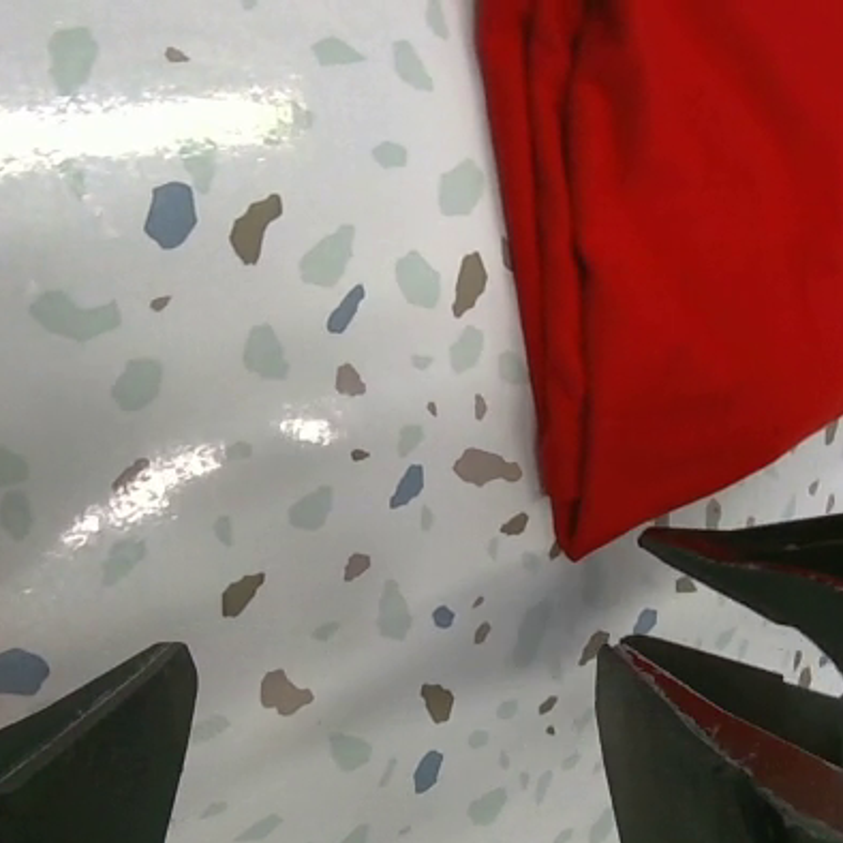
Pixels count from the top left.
I need the approach-axis distance from the fingertips to the red cloth located at 707,155. I need it in cm.
around 20.8 cm
Find the left/right offset of the red cloth located at 707,155 relative to the tips of the gripper. I need it in cm.
right 10.4 cm
